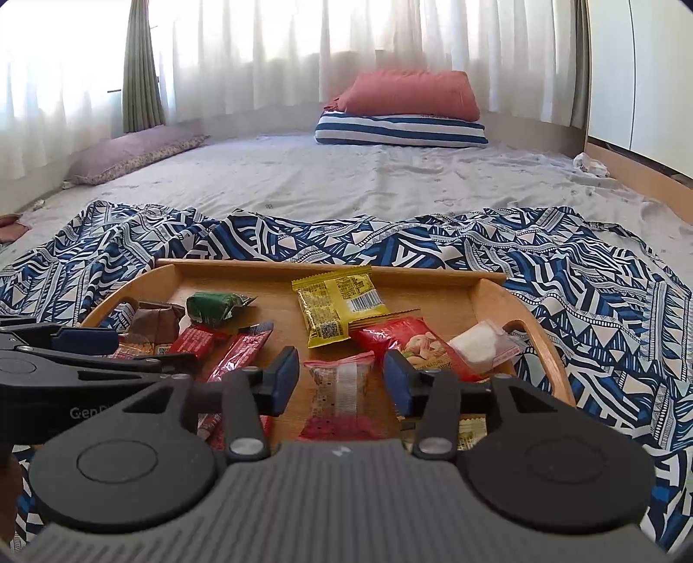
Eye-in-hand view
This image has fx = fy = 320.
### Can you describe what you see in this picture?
My black gripper is in front of a wooden tray of colourful small packets, set on a blue-and-white patterned cloth on a bed, with pillows and pale curtains behind.

### What is the distance between the camera and the white packet seen at (477, 347)? Answer in millimetres. No need to be exact. Spell it out.
Two hundred twelve millimetres

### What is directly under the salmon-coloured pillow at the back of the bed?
A blue-and-white striped pillow

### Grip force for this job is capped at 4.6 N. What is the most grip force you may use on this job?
4.6 N

### How far is the yellow packet seen at (338, 308) from me, looking through this camera? Answer in millimetres. No need to be exact. Spell it out.
Two hundred sixty-three millimetres

### Depth order question: does the spot at pixel (445, 329) come after the tray seen at (303, 266) going away from the camera? Return a boolean.
False

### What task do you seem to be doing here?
I seem to be reaching for small packets with my gripper, probably to pick or sort them.

### Quick one: depth of the spot at pixel (343, 305)? Answer in millimetres. No need to be exact. Spell it out.
Two hundred sixty-six millimetres

